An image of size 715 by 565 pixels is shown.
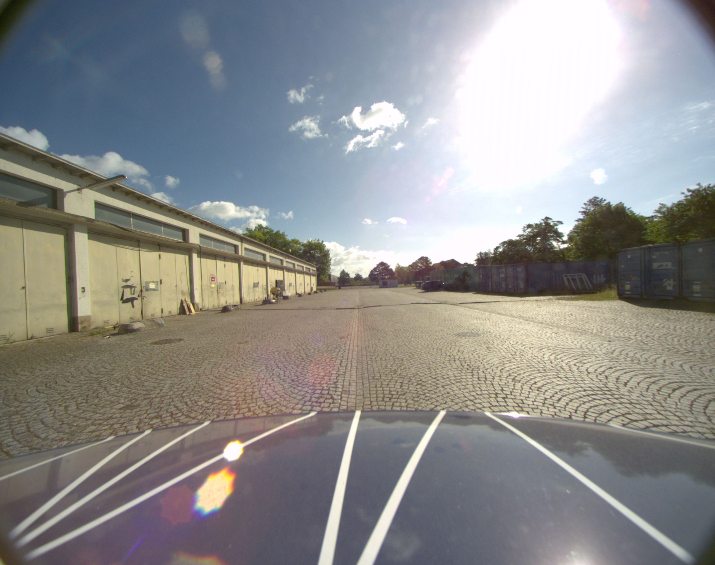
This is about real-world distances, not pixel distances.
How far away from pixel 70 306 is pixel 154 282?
358cm

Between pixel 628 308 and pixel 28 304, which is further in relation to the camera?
pixel 628 308

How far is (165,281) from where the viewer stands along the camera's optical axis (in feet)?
41.5

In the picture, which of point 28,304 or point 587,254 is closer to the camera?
point 28,304

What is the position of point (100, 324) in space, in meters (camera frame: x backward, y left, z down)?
(-9.41, 9.68, 1.48)

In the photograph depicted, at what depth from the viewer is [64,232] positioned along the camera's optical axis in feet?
27.5

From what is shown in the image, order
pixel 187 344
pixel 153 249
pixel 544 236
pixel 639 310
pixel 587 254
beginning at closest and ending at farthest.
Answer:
pixel 187 344, pixel 639 310, pixel 153 249, pixel 587 254, pixel 544 236

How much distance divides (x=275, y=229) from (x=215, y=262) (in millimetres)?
54828

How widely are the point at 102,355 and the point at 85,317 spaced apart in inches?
170

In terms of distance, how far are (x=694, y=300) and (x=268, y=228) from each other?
230 ft

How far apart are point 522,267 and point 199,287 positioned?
24.0 metres

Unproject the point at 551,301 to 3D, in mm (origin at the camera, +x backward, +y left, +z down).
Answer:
(-14796, -11357, 940)

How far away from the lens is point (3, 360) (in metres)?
5.99

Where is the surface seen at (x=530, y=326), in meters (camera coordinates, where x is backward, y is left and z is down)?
(-8.19, -5.61, 1.34)

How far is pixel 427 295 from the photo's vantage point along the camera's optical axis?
26.9 meters

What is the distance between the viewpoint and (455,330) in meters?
7.95

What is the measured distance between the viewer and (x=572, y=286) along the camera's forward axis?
20.4 metres

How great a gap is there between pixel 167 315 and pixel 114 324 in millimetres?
2719

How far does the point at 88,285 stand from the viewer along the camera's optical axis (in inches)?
356

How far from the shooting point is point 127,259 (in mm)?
10652

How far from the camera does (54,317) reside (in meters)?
8.03

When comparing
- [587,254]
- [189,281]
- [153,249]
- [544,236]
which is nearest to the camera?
[153,249]

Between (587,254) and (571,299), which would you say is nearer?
(571,299)
